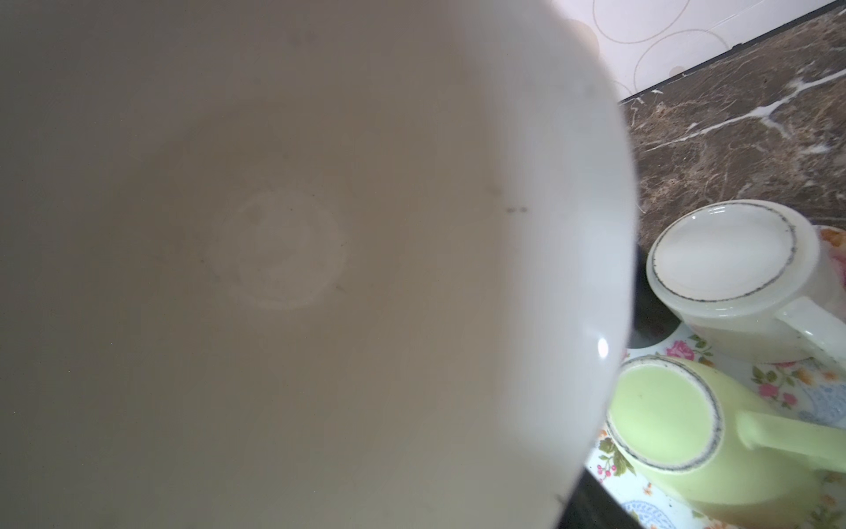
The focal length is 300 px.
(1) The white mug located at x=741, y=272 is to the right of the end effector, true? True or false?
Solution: True.
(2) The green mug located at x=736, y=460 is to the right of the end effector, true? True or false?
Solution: True.
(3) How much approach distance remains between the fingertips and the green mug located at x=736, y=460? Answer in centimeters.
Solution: 2.6 centimeters.
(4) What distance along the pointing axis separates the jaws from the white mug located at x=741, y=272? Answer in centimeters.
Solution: 9.6 centimeters.
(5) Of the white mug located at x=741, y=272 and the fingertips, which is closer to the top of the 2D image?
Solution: The white mug located at x=741, y=272.
